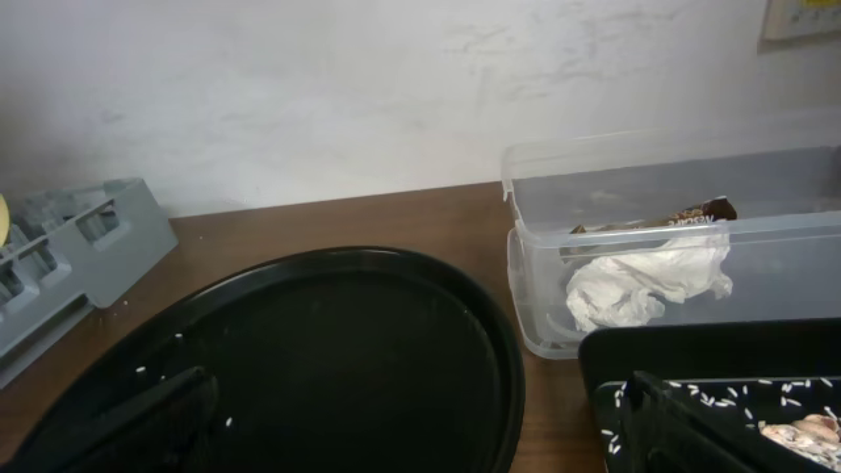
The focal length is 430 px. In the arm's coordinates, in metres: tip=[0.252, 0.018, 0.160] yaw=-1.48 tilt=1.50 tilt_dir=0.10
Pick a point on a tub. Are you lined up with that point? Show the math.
Tub: pixel (775, 270)
Going straight down, the gripper lands: below the picture
Error right in the picture ≈ 0.205 m
Error up in the picture ≈ 0.152 m
Picture right, in the arm's axes = (cos(yaw), sin(yaw)) = (cos(-1.48), sin(-1.48)) = (0.091, -0.996)
Picture up, in the arm's axes = (-sin(yaw), cos(yaw)) = (0.996, 0.091)
Move = error right · picture right + error up · picture up = 0.205 · (0.091, -0.996) + 0.152 · (0.996, 0.091) = (0.170, -0.190) m
New position = tip + move = (0.252, 0.018) + (0.170, -0.190) = (0.422, -0.172) m
Length of the move = √(0.170² + (-0.190)²) = 0.255 m
Lined up (within 0.02 m)? 0.255 ≥ 0.02, so no
